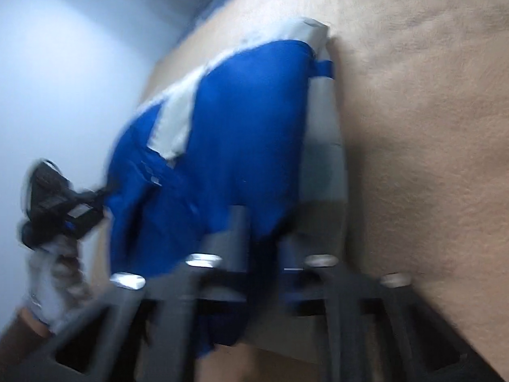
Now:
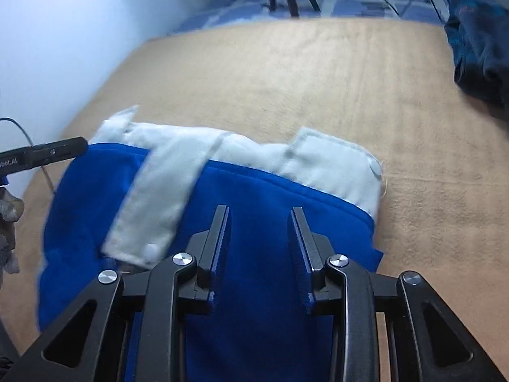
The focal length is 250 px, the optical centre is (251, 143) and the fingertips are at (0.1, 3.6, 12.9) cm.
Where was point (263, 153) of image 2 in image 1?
[230, 52]
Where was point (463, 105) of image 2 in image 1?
out of view
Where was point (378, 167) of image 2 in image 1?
[311, 21]
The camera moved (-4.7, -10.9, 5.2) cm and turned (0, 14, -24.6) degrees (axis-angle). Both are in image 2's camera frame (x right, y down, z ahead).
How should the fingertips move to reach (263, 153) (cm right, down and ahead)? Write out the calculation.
Match in image 1: (230, 52)
Lens distortion: small
Corrected for the turn = (230, 52) rotated by (0, -14, 24.6) degrees = (210, 35)
Disparity in y = 35 - 153 = -118 px
Pixels from centre = 35 - 143 = -108 px
Depth = (focal length * move down - pixels from centre * move ahead) / disparity = (250 * (-10.9) - (-108) * 5.2) / (-118) = (-2725 - (-561.6)) / (-118) = -2163.4 / (-118) = 18.3 cm
Right of the camera = (x - centre x) * depth / focal length = (263 - 251) * 18.3 / 250 = 0.9 cm
Down from the camera = (y - centre y) * depth / focal length = (153 - 143) * 18.3 / 250 = 0.7 cm
Offset = (right, down, depth) - fingertips = (0.9, 0.7, 18.3) - (0.1, 3.6, 12.9) = (0.8, -2.9, 5.4) cm
Would the fingertips close on that exact spot? no
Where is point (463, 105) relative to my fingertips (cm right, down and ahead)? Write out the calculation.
Match in image 1: out of view, so can't triangulate
Depth: about 20.5 cm
Right of the camera: about 24.1 cm
Down from the camera: about -4.3 cm
Offset = (right, down, depth) - fingertips = (24.1, -4.3, 20.5) - (0.1, 3.6, 12.9) = (24.0, -7.9, 7.6) cm
Would the fingertips close on that exact spot? no
